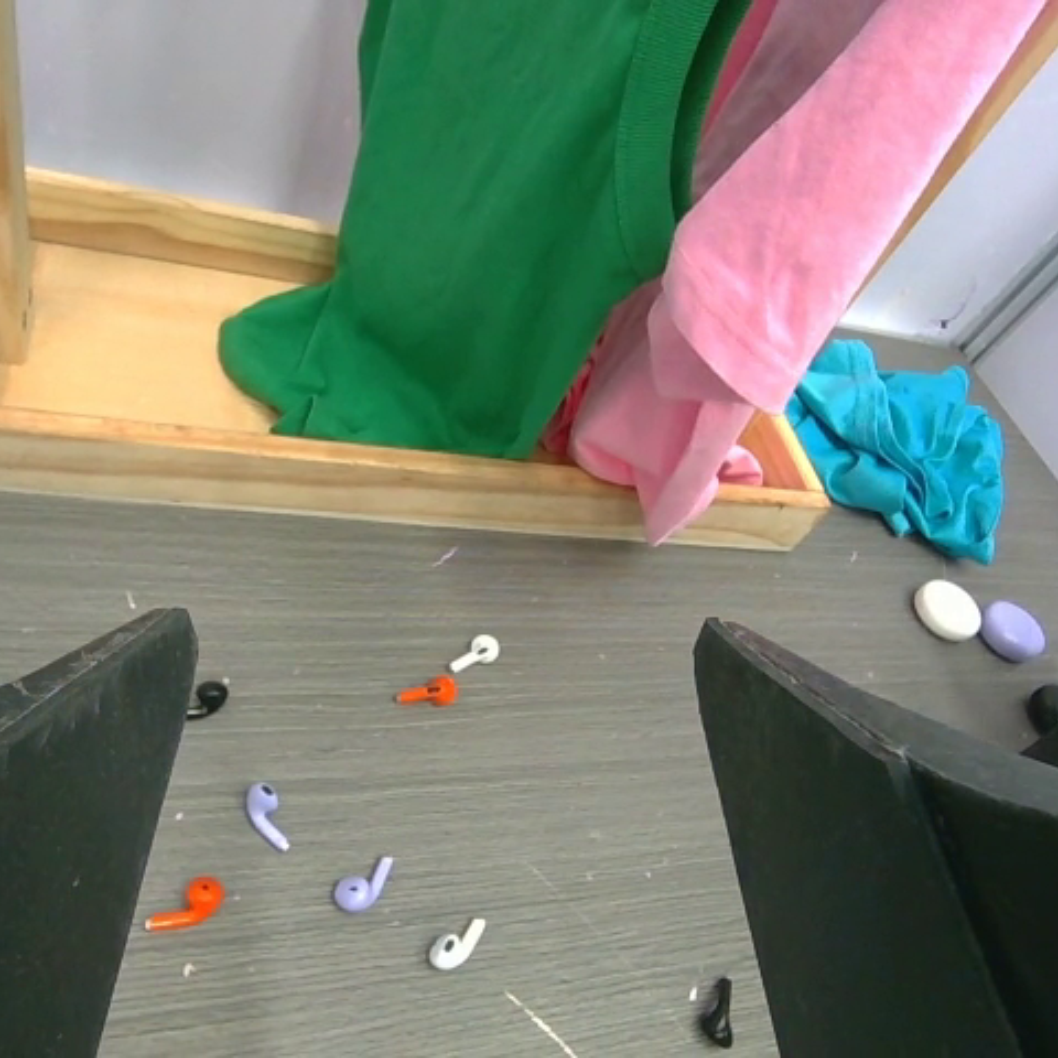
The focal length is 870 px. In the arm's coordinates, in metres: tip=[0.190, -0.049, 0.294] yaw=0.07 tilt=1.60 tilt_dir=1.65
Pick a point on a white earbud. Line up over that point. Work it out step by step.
White earbud: at (450, 948)
Going straight down, the gripper lands at: (234, 1006)
Error right in the image ≈ 0.092 m
Error up in the image ≈ 0.031 m
Image right, in the arm's axes = (cos(yaw), sin(yaw)) = (cos(0.07), sin(0.07)) = (0.998, 0.070)
Image up, in the arm's axes = (-sin(yaw), cos(yaw)) = (-0.070, 0.998)
Move = error right × image right + error up × image up = 0.092 × (0.998, 0.070) + 0.031 × (-0.070, 0.998) = (0.090, 0.037) m
Target = tip + move = (0.190, -0.049) + (0.090, 0.037) = (0.280, -0.012) m
Distance to move = √(0.090² + 0.037²) = 0.097 m
Lined up already (within 0.02 m)? 0.097 ≥ 0.02, so no
